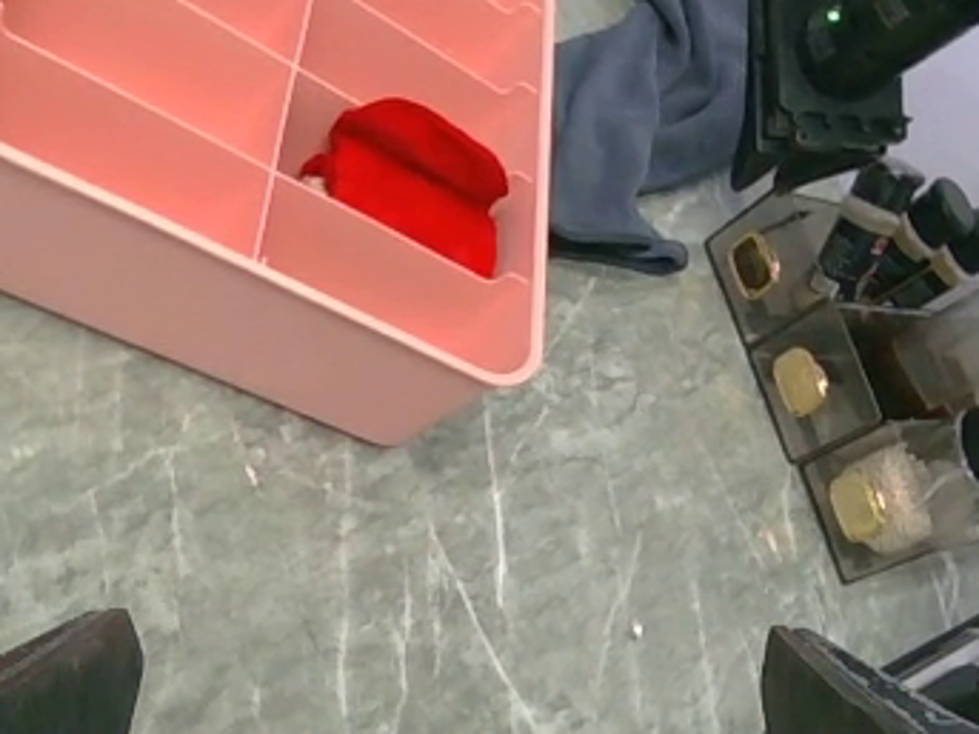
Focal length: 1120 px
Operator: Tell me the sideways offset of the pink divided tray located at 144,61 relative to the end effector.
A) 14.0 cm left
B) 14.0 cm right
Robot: A)
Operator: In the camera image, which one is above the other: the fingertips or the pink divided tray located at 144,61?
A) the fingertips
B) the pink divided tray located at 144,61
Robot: B)
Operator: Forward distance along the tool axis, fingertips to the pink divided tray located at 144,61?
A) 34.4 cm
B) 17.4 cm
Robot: A)
